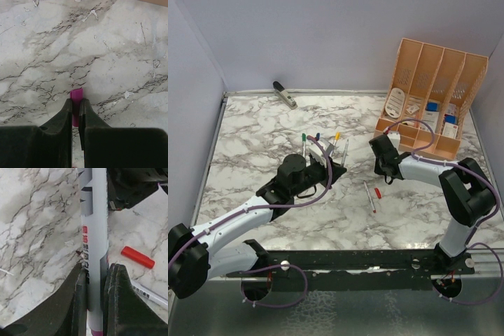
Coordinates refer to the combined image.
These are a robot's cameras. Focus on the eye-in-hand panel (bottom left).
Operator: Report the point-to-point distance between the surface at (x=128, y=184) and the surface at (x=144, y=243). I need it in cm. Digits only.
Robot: 11.1
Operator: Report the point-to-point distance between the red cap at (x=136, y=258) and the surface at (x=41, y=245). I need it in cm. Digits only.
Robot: 11.2
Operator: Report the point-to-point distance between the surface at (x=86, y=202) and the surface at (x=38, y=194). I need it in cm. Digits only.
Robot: 28.5
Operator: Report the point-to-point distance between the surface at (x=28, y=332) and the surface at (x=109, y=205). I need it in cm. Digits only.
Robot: 25.2
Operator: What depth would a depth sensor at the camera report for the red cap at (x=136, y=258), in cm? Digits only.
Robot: 36.1
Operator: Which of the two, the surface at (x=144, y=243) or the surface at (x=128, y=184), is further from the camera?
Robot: surface at (x=144, y=243)
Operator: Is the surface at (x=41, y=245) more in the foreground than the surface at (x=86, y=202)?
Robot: No.
